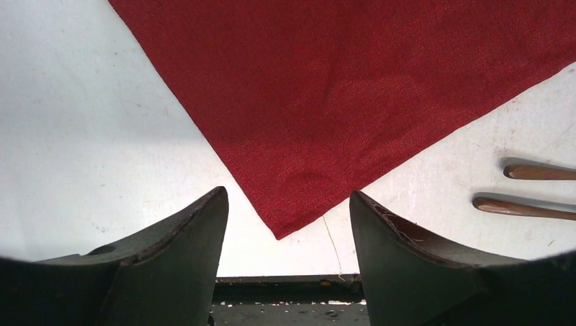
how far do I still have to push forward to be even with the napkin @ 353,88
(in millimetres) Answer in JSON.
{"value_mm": 93}
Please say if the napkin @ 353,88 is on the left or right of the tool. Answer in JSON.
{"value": "right"}
